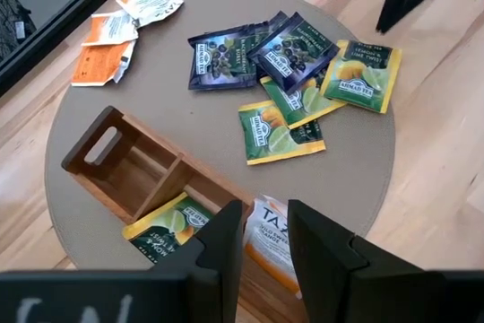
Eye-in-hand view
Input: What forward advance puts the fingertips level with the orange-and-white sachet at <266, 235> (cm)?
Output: 7.8 cm
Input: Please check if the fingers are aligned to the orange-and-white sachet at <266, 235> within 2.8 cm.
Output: nope
